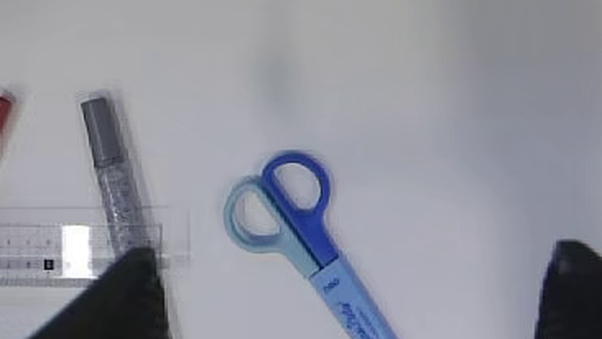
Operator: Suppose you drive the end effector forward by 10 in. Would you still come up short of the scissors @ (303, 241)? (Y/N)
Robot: N
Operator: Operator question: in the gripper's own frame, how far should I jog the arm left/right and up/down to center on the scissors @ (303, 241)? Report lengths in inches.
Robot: Go 0.7 in to the left and 5.7 in down.
